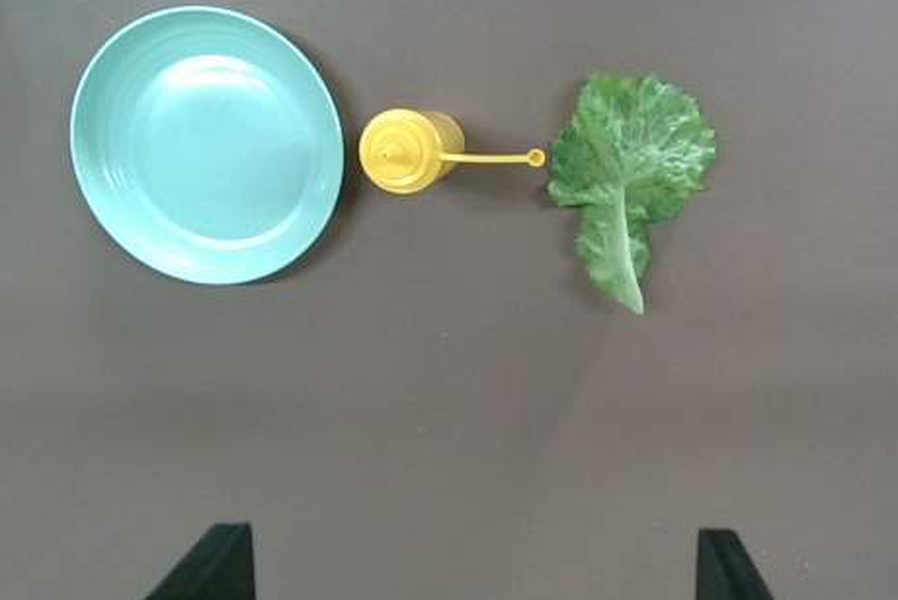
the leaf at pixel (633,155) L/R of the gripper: Right
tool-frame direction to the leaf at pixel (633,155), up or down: Up
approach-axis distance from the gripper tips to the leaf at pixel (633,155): 0.399 meters
